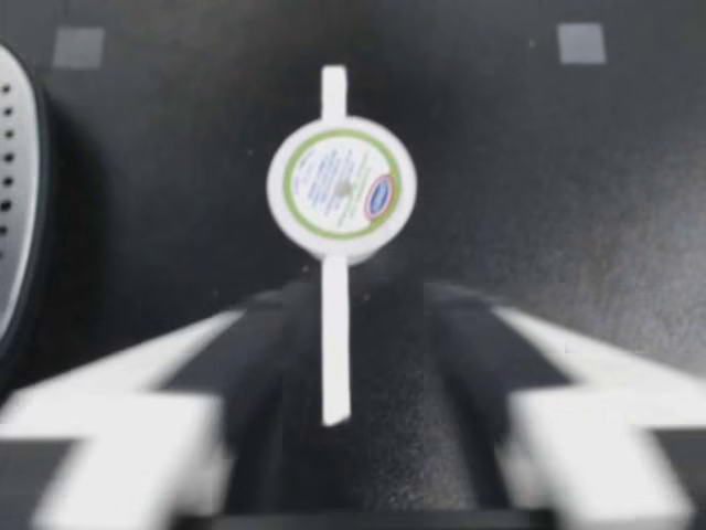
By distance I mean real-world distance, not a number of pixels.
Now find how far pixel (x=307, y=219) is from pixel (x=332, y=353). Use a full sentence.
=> The real-world distance between pixel (x=332, y=353) and pixel (x=307, y=219) is approximately 5.7 centimeters.
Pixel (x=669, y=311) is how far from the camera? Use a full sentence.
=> The depth of pixel (x=669, y=311) is 27.2 centimeters.
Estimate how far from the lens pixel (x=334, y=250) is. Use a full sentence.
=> In this image, the depth of pixel (x=334, y=250) is roughly 23.5 centimeters.
